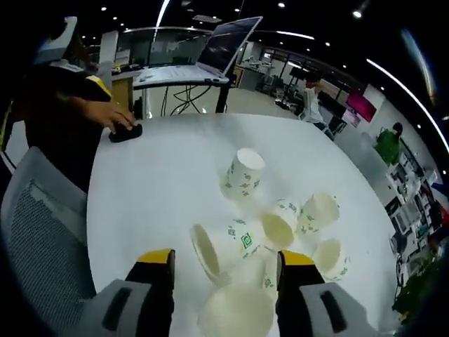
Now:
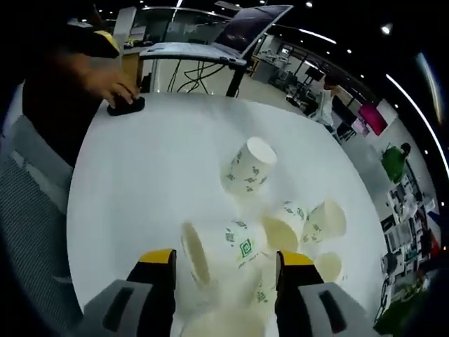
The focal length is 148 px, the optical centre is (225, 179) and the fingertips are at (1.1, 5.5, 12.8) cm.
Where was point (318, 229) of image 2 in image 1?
[312, 219]
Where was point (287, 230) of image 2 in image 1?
[283, 223]
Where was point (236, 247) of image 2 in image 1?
[237, 239]
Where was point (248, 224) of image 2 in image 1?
[247, 221]
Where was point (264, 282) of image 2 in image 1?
[268, 270]
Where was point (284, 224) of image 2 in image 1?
[279, 218]
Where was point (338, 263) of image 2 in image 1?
[337, 247]
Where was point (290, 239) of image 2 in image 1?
[286, 231]
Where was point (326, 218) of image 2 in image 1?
[317, 207]
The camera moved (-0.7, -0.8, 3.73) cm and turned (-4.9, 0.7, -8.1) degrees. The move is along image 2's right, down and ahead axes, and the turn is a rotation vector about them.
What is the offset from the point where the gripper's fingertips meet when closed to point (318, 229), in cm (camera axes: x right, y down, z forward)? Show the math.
In image 1: (312, 219)
Lens distortion: too large to triangulate
Depth by eye ≈ 19.1 cm
Right of the camera ≈ 14.8 cm
Down from the camera ≈ 7.9 cm
Offset = (right, down, depth) - fingertips = (14.8, 7.9, 19.1) - (1.1, 5.5, 12.8) = (13.7, 2.4, 6.3) cm
Is that point where the fingertips would close? no
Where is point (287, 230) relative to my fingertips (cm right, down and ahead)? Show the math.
In image 1: (283, 223)
Lens distortion: too large to triangulate
Depth by eye ≈ 17.3 cm
Right of the camera ≈ 8.2 cm
Down from the camera ≈ 6.6 cm
Offset = (right, down, depth) - fingertips = (8.2, 6.6, 17.3) - (1.1, 5.5, 12.8) = (7.1, 1.1, 4.5) cm
Is that point where the fingertips would close? no
